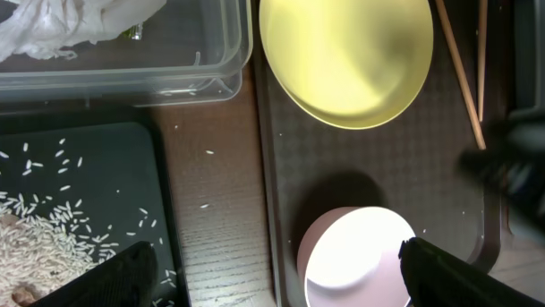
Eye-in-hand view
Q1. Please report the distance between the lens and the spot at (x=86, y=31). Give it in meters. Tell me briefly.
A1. 0.190 m, roughly.

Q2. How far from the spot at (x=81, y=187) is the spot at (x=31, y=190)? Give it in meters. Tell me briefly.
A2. Straight line: 0.032 m.

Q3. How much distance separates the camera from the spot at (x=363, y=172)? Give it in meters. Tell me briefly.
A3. That's 0.303 m.

